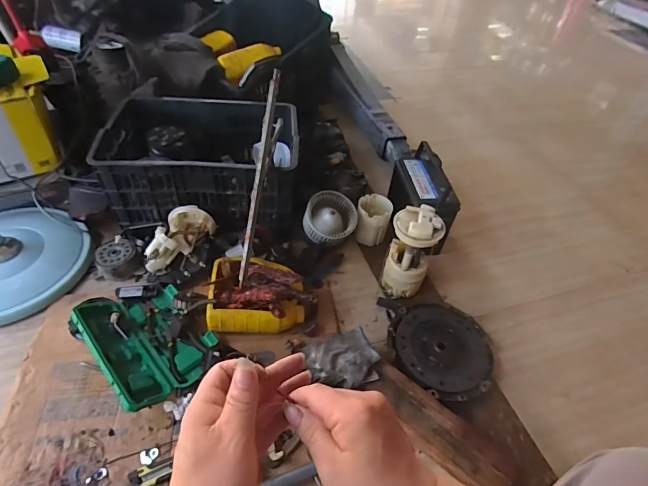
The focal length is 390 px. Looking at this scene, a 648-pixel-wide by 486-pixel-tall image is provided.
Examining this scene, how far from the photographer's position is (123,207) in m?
1.023

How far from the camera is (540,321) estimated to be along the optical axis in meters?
0.979

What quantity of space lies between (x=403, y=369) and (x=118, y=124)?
989 mm

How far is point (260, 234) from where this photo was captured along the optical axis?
1.040 m

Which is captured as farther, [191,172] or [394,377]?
[191,172]

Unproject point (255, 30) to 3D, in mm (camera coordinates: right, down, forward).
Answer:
(-265, -827, 1520)

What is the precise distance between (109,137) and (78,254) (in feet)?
1.072

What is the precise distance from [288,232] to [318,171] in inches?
11.07

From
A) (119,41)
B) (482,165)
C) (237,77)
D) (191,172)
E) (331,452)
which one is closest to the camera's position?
(331,452)

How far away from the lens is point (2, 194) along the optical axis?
1.076m

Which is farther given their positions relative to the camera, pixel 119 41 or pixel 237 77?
pixel 237 77

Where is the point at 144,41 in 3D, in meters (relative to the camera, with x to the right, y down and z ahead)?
(-0.678, -0.762, 1.474)

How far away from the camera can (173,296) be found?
936mm

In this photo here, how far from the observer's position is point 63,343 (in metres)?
0.876

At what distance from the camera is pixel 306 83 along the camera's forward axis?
1609 mm

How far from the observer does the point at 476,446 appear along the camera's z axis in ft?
2.466

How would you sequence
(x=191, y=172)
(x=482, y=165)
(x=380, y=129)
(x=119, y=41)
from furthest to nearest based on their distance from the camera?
(x=482, y=165) > (x=380, y=129) > (x=119, y=41) > (x=191, y=172)

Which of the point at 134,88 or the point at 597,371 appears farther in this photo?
the point at 134,88

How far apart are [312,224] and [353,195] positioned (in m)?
0.211

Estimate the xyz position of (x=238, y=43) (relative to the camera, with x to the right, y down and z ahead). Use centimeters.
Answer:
(-33.0, -77.2, 150.6)

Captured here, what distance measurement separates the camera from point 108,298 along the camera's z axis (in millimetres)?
941

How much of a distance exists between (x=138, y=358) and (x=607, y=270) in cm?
143.1

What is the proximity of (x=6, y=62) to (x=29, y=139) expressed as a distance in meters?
0.201
